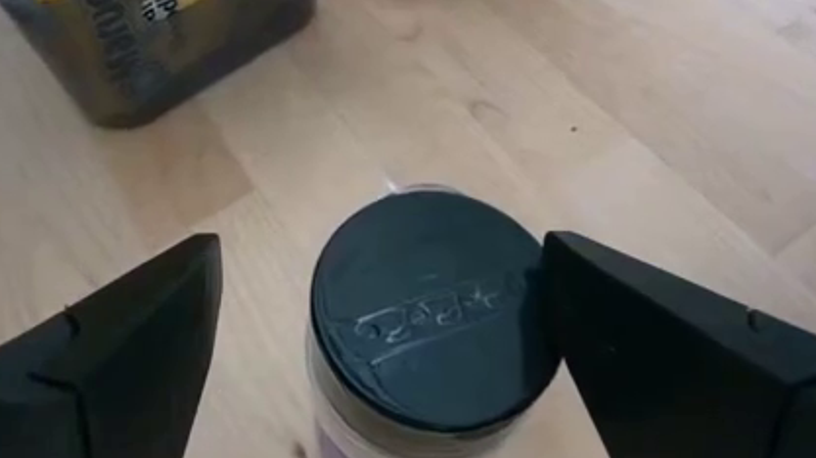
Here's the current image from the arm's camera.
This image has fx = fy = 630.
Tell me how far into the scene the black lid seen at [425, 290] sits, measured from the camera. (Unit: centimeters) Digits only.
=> 10.4
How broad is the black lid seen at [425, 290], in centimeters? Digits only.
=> 3.8
